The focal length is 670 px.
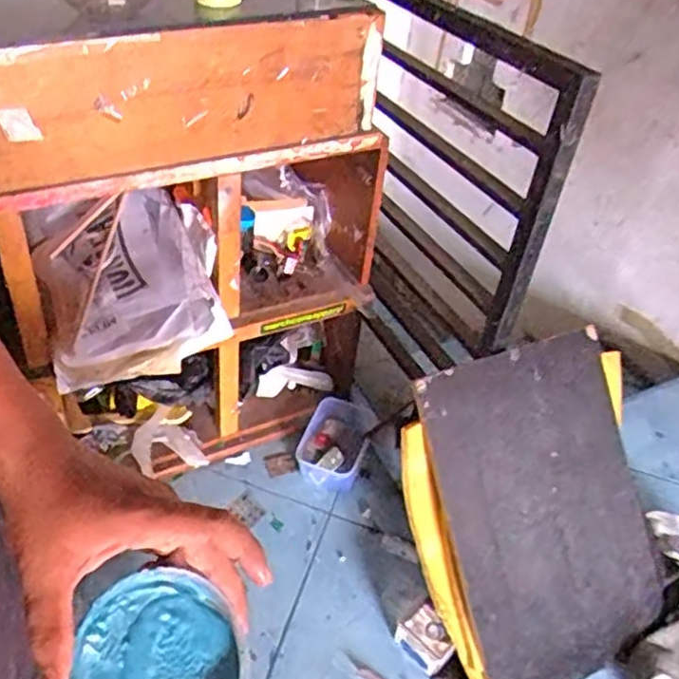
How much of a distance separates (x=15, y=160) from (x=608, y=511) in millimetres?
1158

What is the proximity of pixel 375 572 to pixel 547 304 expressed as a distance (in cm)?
118.4

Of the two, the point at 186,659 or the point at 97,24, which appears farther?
the point at 97,24

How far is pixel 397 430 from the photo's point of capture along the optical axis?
3.951ft

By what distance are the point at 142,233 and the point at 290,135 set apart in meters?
0.390

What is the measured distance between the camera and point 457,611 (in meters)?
1.231

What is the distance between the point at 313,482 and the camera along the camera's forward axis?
149.0cm

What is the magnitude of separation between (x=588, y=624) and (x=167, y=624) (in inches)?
43.62

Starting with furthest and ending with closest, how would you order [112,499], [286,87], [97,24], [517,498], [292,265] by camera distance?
[292,265], [517,498], [286,87], [97,24], [112,499]

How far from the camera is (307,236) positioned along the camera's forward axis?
1.482 meters

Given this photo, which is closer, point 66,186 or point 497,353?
point 66,186

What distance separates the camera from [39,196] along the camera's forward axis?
910mm

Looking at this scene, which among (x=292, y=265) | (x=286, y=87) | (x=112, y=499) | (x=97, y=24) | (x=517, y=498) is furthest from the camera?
(x=292, y=265)

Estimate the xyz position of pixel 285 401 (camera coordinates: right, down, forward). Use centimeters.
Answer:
(-13.3, 14.7, 164.7)

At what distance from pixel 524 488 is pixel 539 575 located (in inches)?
6.16

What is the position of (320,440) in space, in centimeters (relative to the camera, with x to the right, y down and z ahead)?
(-4.6, 22.8, 157.9)

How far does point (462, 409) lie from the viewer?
51.29 inches

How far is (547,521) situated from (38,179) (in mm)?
1015

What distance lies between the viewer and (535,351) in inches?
48.89

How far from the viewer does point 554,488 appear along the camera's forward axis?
1256mm

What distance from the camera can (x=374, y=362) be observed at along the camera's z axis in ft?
5.202

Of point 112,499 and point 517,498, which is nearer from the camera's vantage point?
point 112,499

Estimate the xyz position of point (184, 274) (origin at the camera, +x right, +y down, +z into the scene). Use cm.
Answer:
(-28.3, -11.9, 121.0)
